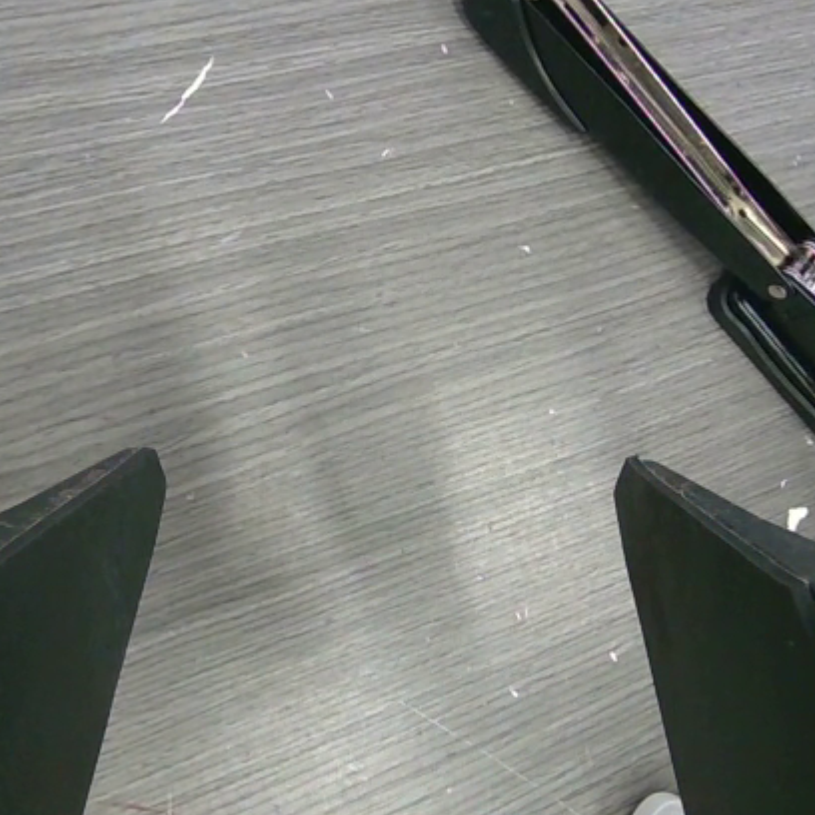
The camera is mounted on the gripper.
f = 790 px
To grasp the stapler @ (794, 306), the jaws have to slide right.
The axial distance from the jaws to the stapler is 9 cm.
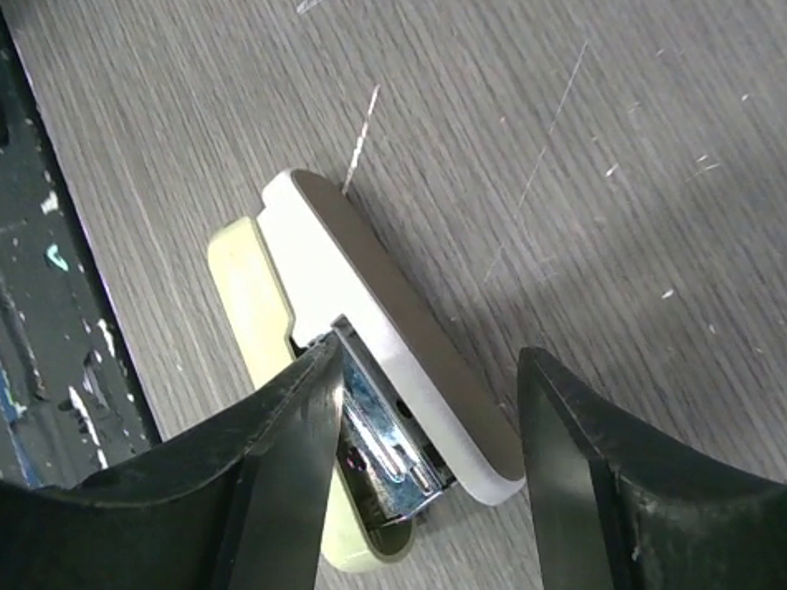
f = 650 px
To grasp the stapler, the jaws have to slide left.
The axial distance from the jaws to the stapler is 3 cm.
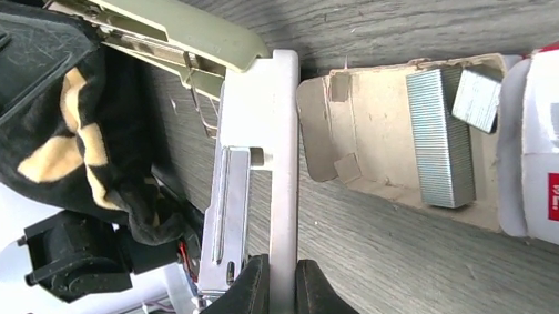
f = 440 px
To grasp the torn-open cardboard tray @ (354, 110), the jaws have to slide right.
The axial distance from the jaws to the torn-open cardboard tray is 4 cm.
